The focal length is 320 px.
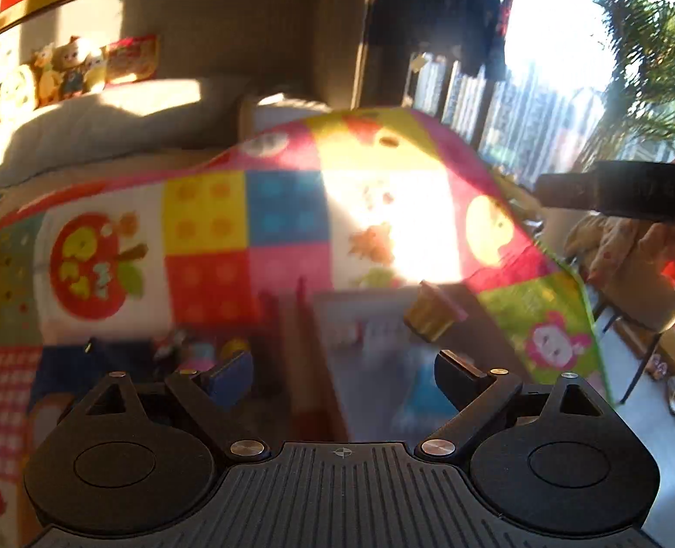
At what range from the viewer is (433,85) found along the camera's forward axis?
3083mm

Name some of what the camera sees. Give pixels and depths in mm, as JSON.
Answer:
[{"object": "pink box", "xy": [433, 312], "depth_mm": 360}]

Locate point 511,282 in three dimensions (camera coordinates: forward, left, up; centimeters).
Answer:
(46.5, -27.8, -1.4)

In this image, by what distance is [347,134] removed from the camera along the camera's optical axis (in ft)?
1.43

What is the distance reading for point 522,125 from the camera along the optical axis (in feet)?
7.38

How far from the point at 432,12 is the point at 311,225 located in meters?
1.62

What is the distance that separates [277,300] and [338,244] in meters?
0.11

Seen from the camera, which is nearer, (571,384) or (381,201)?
(571,384)

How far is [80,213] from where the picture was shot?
301 mm

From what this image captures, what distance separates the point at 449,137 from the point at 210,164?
1.273 ft

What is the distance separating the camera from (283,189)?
371 millimetres

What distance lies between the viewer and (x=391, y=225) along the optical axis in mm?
422

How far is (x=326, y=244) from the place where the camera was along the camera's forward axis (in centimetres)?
38.8

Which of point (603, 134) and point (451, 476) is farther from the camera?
point (603, 134)

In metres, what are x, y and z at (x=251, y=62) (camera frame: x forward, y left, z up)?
(1.112, 0.363, 0.888)

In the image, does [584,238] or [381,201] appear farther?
[584,238]

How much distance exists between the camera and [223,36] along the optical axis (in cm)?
102.1

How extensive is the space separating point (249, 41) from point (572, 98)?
2.30 meters
